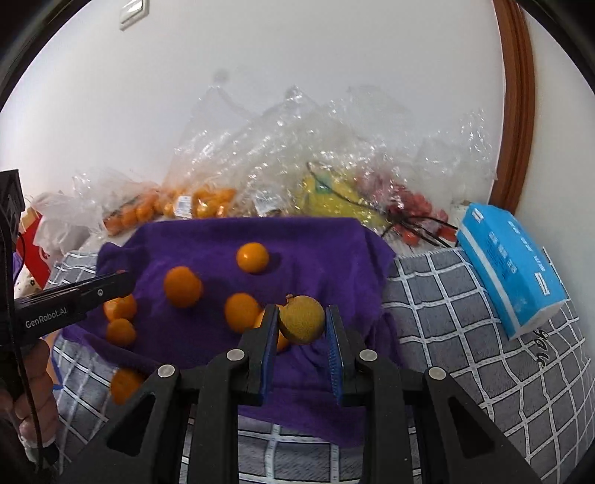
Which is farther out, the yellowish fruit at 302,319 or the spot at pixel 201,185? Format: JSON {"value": "spot at pixel 201,185"}
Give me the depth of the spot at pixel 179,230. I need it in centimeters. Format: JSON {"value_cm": 30}
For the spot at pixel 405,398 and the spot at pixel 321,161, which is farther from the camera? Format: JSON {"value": "spot at pixel 321,161"}
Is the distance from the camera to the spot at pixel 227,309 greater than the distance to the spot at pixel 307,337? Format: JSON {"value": true}
